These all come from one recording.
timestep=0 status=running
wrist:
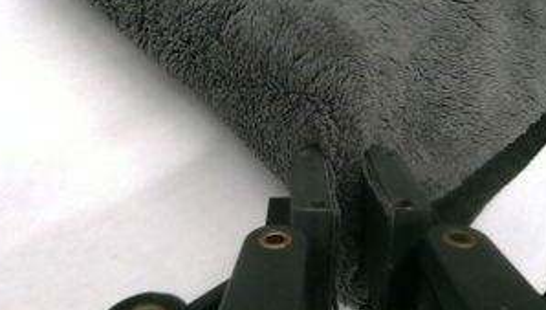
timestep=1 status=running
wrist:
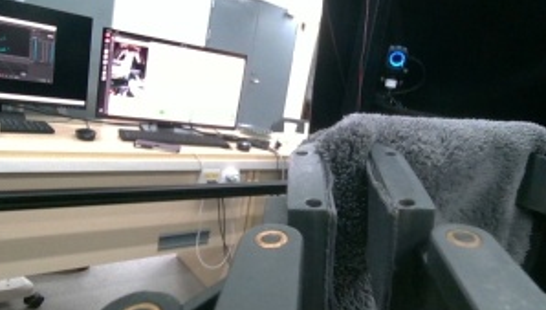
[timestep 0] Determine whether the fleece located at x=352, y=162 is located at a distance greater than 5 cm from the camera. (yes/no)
yes
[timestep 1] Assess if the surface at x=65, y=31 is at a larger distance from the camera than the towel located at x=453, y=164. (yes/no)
yes
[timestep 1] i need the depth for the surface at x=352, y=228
10.0 cm
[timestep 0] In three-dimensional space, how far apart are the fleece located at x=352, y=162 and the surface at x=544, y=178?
9.8 cm
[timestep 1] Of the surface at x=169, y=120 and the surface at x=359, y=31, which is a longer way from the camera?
the surface at x=169, y=120
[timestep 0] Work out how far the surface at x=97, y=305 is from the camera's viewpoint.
11.1 cm
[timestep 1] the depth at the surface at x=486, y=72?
123.4 cm
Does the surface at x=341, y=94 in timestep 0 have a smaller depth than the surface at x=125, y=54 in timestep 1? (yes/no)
yes
